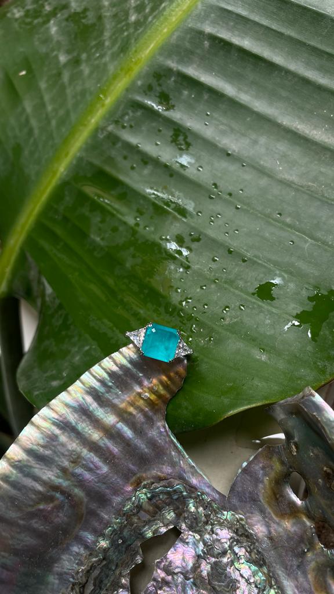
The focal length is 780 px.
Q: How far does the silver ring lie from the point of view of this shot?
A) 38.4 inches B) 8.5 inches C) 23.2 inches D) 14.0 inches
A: B)
